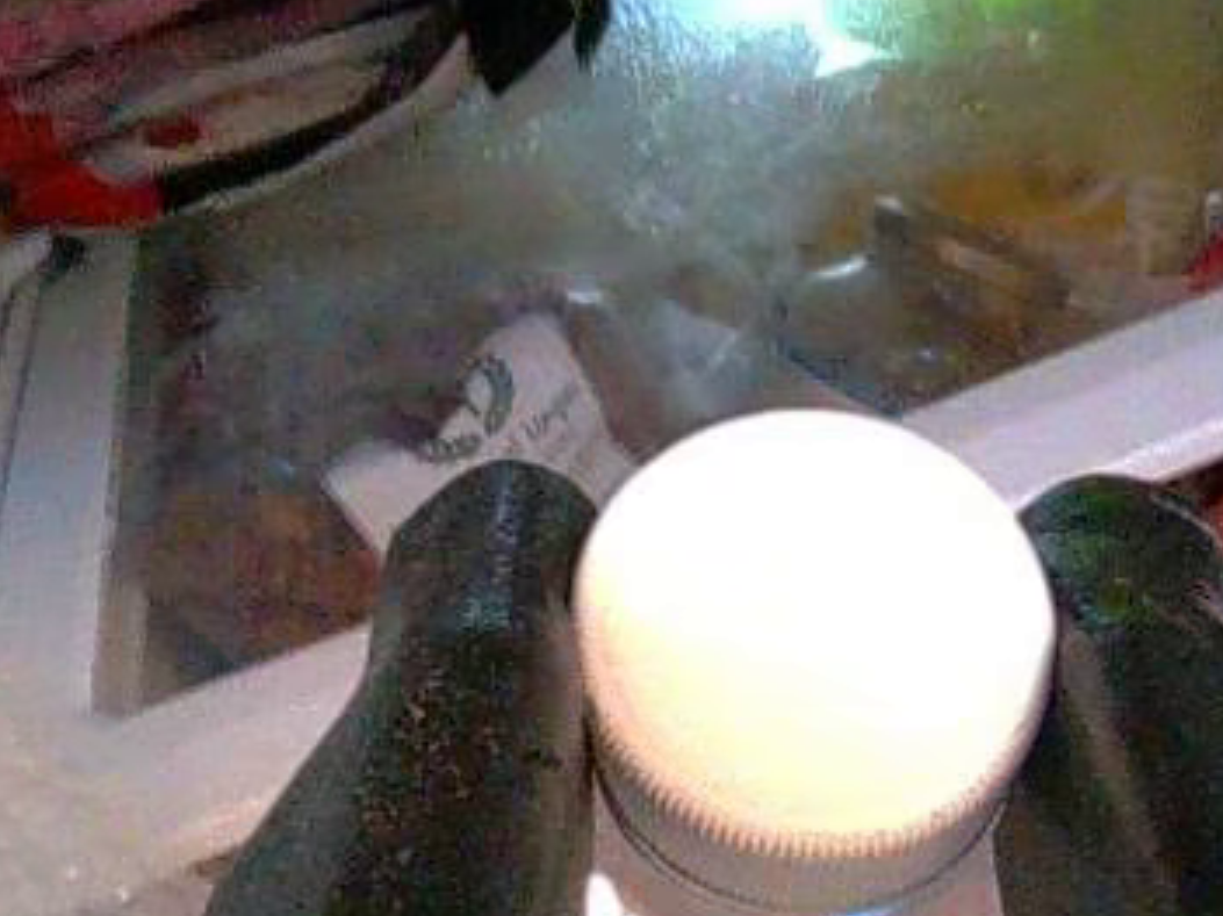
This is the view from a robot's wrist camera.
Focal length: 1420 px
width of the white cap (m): 0.027
